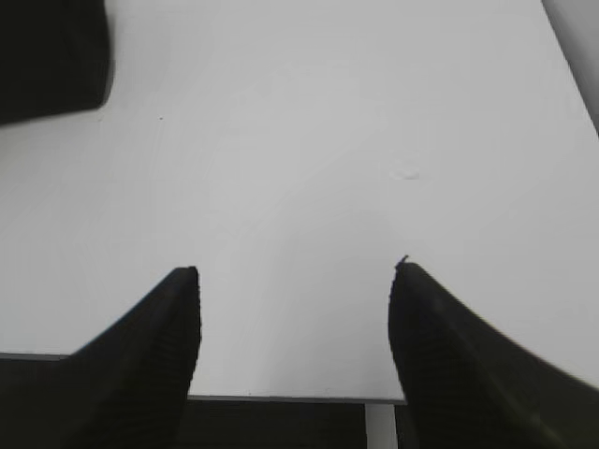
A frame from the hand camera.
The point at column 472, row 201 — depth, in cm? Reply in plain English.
From the viewpoint of this photo, the point at column 472, row 201 is 38.3 centimetres away.
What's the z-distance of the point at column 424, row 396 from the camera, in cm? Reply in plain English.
The point at column 424, row 396 is at a depth of 9.7 centimetres.
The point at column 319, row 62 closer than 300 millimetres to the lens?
no
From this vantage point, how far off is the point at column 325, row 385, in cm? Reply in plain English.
The range from the camera to the point at column 325, row 385 is 31.0 centimetres.
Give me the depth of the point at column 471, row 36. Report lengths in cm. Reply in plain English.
The point at column 471, row 36 sits 48.8 centimetres from the camera.
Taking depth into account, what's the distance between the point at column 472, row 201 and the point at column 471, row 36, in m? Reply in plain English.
Measured in 3D, the distance from the point at column 472, row 201 to the point at column 471, row 36 is 0.208 metres.
